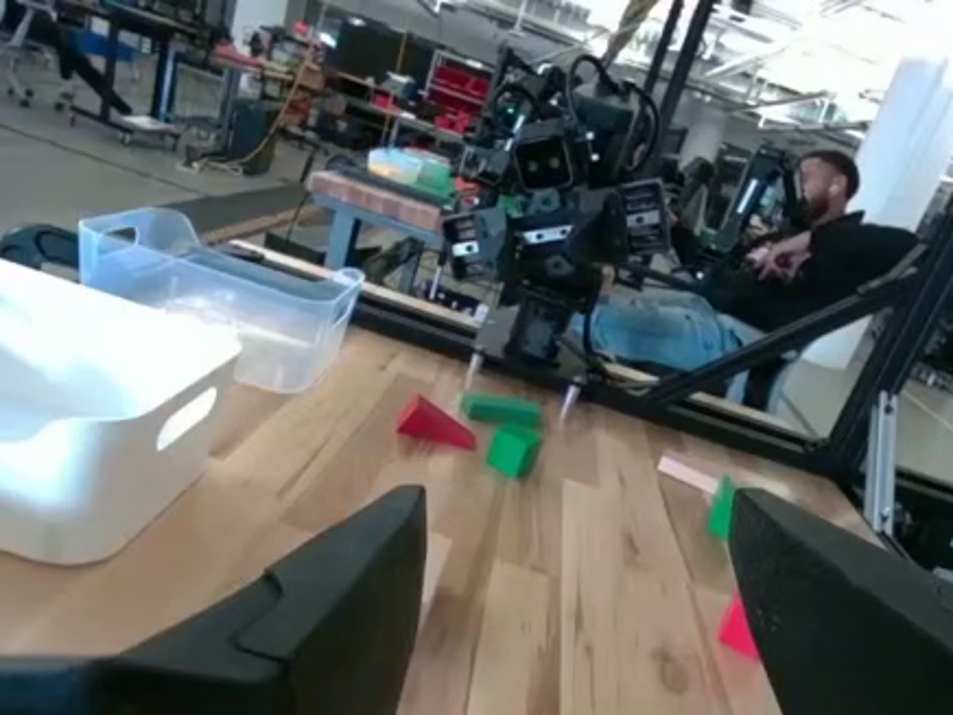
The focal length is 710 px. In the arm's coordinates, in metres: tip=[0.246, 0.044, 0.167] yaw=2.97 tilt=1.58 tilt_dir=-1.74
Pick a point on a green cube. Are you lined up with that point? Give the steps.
Green cube: at (514, 444)
Going straight down, the gripper lands: below the picture
Offset right in the picture ≈ 0.028 m
Offset up in the picture ≈ 0.412 m
Picture right, in the arm's axes = (cos(yaw), sin(yaw)) = (cos(2.97), sin(2.97)) = (-0.985, 0.171)
Picture up, in the arm's axes = (-sin(yaw), cos(yaw)) = (-0.171, -0.985)
Move = offset right × picture right + offset up × picture up = 0.028 × (-0.985, 0.171) + 0.412 × (-0.171, -0.985) = (-0.098, -0.401) m
New position = tip + move = (0.246, 0.044) + (-0.098, -0.401) = (0.148, -0.357) m
Length of the move = √((-0.098)² + (-0.401)²) = 0.413 m
Lined up (within 0.02 m)? 0.413 ≥ 0.02, so no
